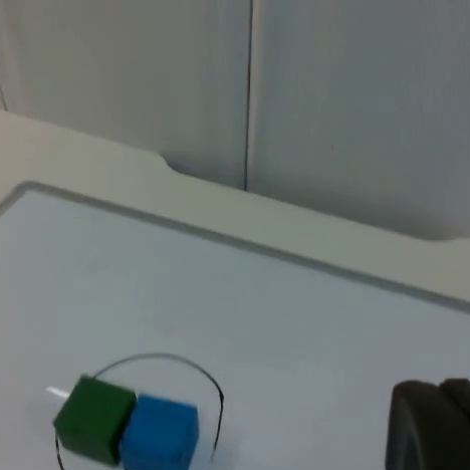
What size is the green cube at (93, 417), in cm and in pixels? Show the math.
True size: about 6.0 cm
Edges: (82, 454), (105, 382)
Apparent size = sqrt((105 - 82)^2 + (454 - 382)^2) = 76 px
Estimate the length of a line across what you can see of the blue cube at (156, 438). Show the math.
True size: about 6.0 cm
Edges: (124, 431), (194, 447)
Apparent size = sqrt((194 - 124)^2 + (447 - 431)^2) = 72 px
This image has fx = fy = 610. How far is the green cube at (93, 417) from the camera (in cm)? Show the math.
Depth = focal length * true size / apparent size = 610 * 6.0 / 76 = 48.2 cm
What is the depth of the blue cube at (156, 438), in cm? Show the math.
Depth = focal length * true size / apparent size = 610 * 6.0 / 72 = 50.8 cm
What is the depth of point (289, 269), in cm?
65.6
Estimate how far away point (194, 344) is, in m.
0.594
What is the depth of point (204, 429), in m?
0.531
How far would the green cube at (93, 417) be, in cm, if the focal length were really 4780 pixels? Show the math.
Depth = focal length * true size / apparent size = 4780 * 6.0 / 76 = 377.4 cm
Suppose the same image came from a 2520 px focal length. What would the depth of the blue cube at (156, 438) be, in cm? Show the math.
Depth = focal length * true size / apparent size = 2520 * 6.0 / 72 = 210.0 cm
